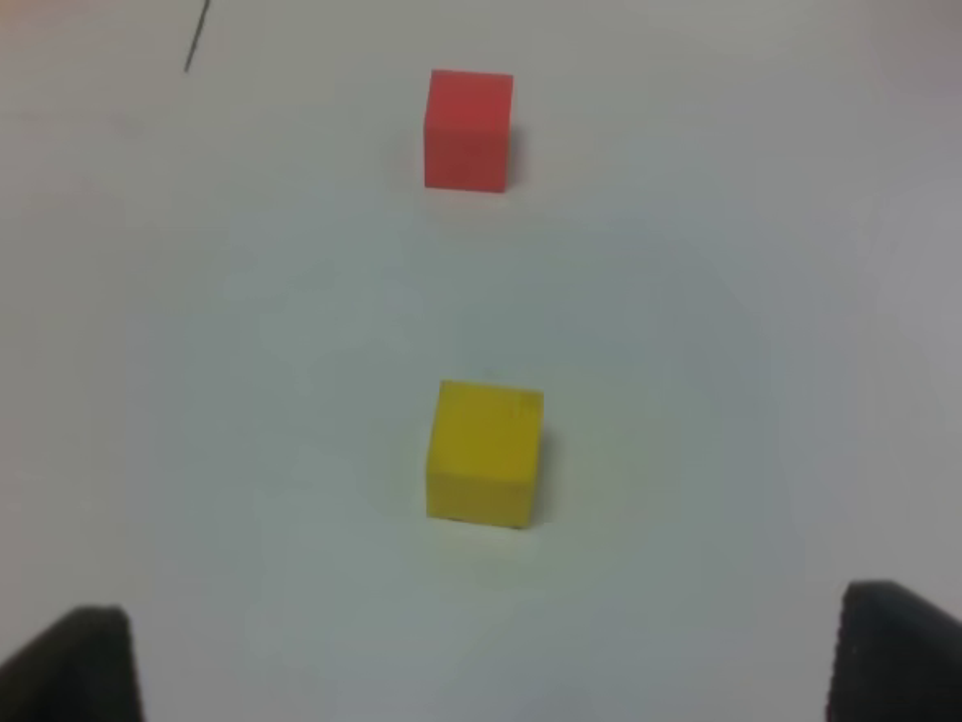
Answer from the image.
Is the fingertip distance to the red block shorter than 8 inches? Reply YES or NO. NO
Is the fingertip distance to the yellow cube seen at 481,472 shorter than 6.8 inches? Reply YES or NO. NO
